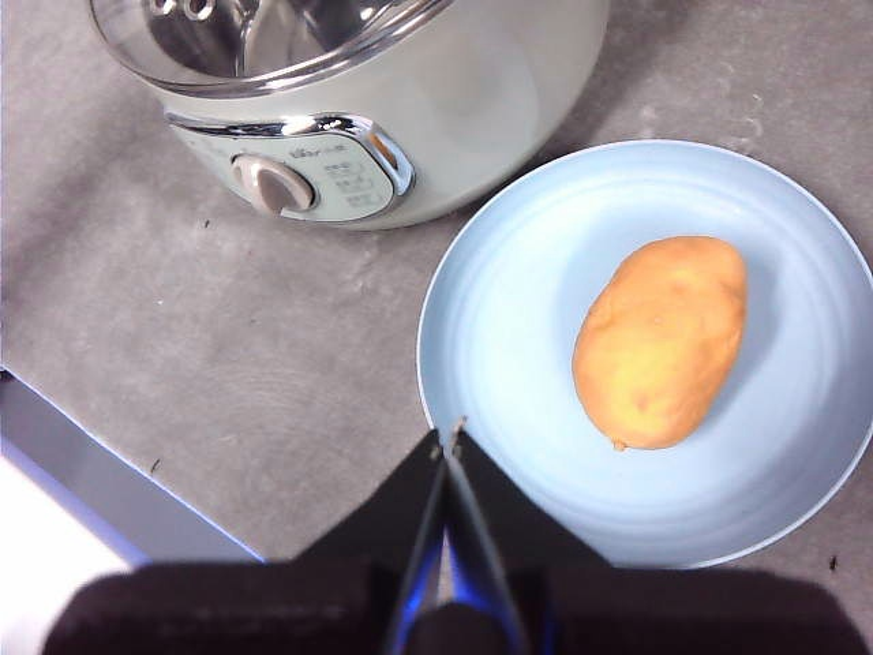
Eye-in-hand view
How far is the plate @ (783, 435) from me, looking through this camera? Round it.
10 inches
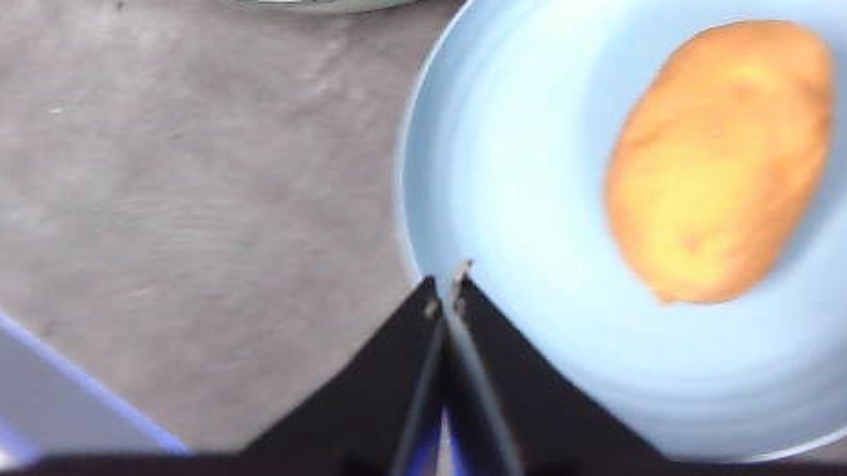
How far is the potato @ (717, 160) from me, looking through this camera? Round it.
9 inches
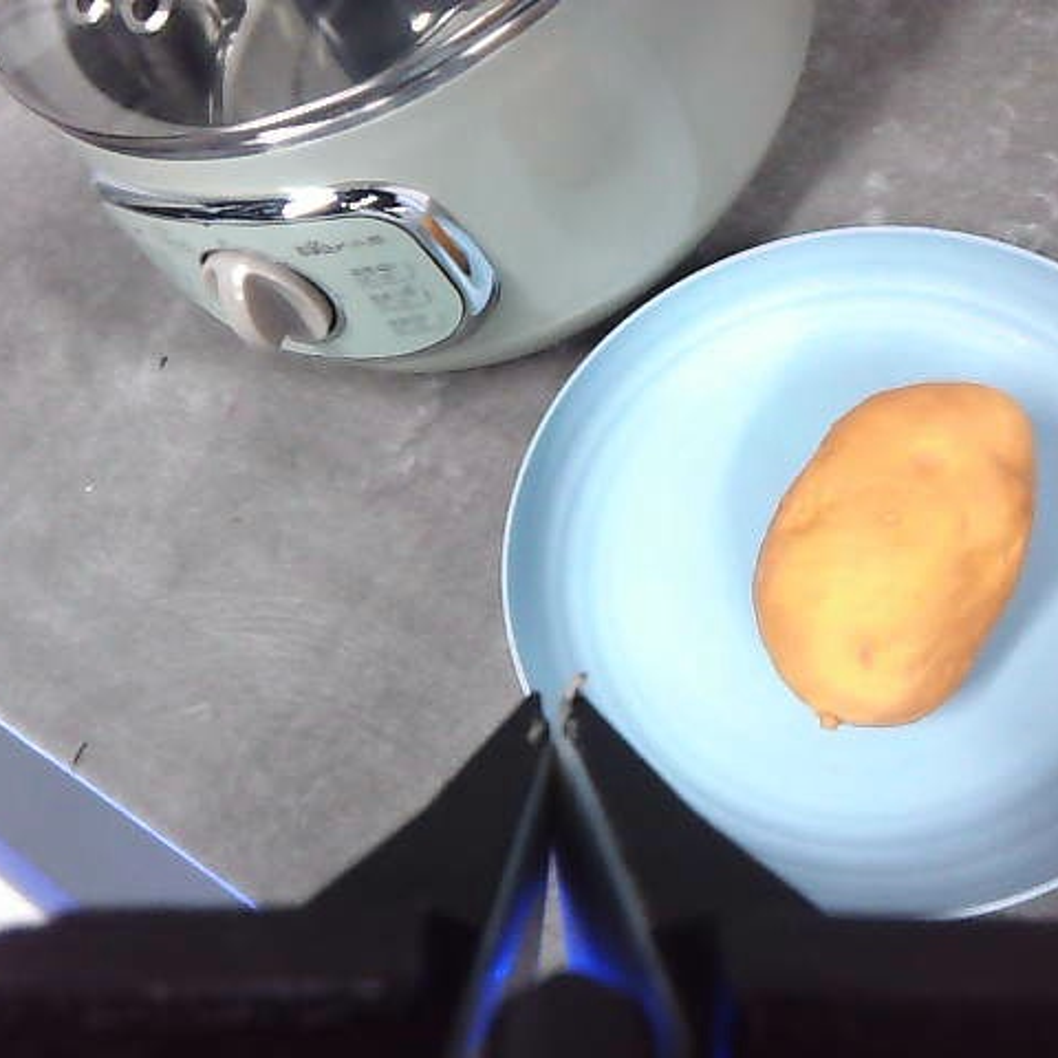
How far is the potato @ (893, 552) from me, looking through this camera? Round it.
9 inches
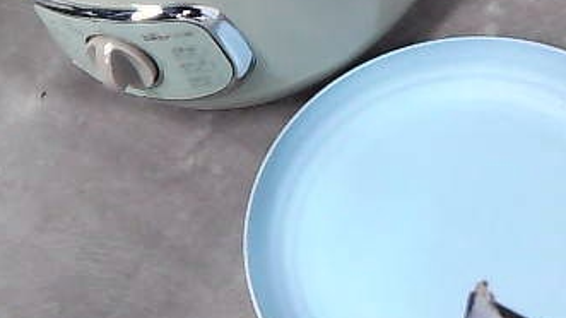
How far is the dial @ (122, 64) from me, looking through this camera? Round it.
15 inches
